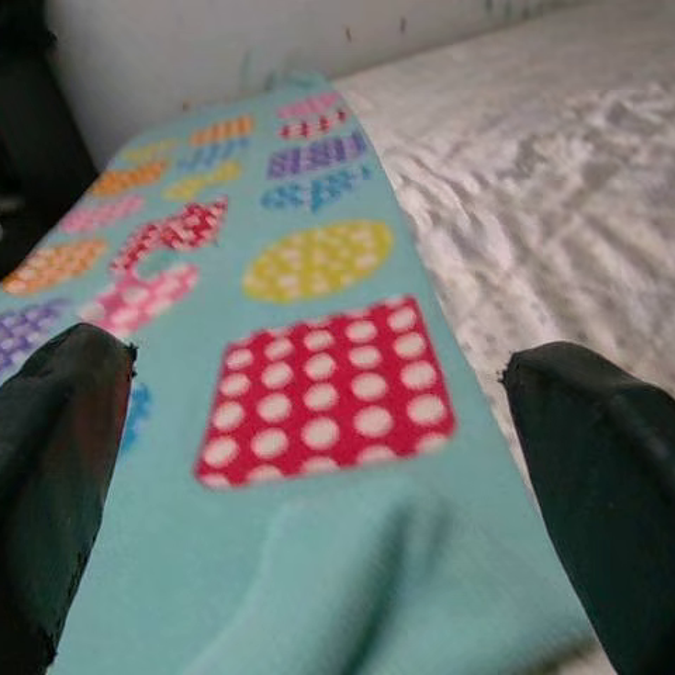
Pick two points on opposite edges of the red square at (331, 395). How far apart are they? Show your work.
Physical span ≈ 13.3 cm
Opposite edges: (208, 425), (439, 369)
Span in pixels = √((439 − 208)² + (425 − 369)²) = 238 px
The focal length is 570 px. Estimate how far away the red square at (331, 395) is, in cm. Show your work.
Distance = focal length × physical span / span in pixels = 570 × 13.3 / 238 = 31.9 cm
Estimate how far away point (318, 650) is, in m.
0.184
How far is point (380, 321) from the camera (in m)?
0.370
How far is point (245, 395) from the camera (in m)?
0.343
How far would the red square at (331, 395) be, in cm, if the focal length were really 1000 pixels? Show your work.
Distance = focal length × physical span / span in pixels = 1000 × 13.3 / 238 = 55.9 cm
